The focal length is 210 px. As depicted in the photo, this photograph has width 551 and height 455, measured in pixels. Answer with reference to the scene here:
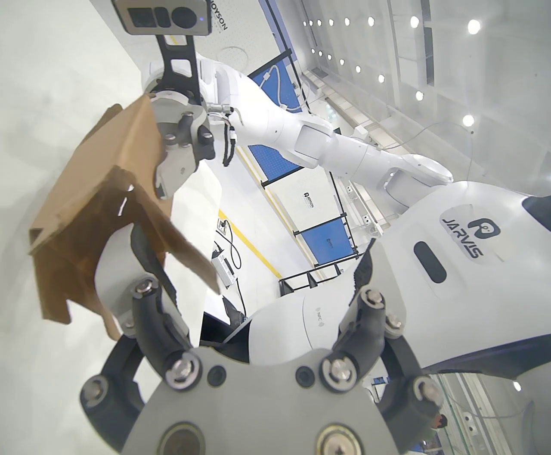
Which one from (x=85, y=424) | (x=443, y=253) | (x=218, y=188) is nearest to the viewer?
(x=85, y=424)

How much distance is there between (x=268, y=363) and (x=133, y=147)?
0.494m

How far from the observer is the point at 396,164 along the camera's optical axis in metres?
0.449

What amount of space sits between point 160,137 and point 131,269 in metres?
0.115

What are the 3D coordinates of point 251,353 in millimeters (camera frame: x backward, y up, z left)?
(-505, -305, 29)

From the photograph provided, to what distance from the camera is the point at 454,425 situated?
3696 millimetres

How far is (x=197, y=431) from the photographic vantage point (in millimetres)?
47

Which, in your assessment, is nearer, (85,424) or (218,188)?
(85,424)

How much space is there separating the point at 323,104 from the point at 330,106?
8.01 inches

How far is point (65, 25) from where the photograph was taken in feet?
1.008

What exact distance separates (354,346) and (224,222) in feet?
6.186

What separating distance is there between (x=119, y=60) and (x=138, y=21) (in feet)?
1.415

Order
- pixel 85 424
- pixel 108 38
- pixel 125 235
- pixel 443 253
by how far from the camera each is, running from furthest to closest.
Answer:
pixel 108 38
pixel 443 253
pixel 85 424
pixel 125 235

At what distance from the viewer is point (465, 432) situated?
3480 millimetres

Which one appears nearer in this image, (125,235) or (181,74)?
(125,235)

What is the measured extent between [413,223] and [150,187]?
15.21 inches

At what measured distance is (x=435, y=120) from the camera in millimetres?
3850

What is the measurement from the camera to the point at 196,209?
0.529m

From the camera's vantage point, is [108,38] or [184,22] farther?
[108,38]

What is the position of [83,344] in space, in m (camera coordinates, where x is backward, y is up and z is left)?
(-0.210, -0.123, 0.196)

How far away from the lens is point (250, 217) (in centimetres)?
256.0

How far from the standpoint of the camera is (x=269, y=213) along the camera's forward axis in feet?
10.900

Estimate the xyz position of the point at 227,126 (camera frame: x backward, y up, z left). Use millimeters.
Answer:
(-264, 135, 46)
